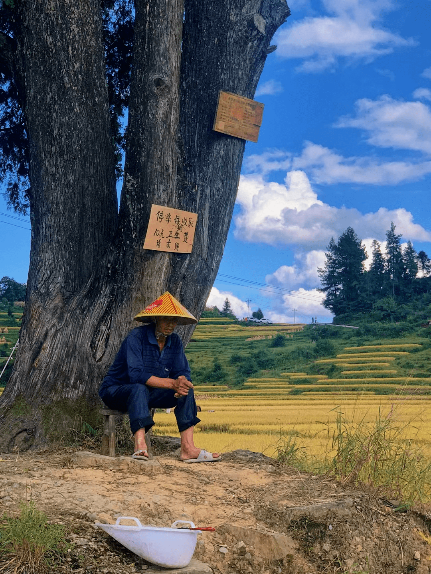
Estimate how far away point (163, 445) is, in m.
6.422
